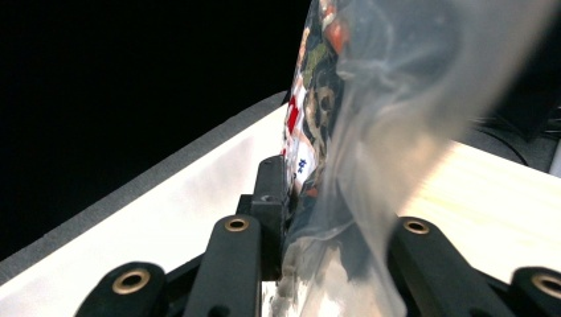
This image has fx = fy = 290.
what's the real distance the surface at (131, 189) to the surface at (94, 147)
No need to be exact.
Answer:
173 mm
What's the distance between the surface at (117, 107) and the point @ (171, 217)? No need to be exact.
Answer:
720 mm
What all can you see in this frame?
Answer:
A black gripper, a shiny patterned plastic package with a clear part, a pale tabletop with a grey edge, and a dark cable in the background.
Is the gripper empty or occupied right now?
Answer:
It's occupied.
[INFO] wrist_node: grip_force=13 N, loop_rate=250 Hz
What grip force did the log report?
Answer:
The log reported a grip force of 13 N.
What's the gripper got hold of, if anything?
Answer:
It's holding a shiny, crinkly plastic package with a colourful print and a clear section.
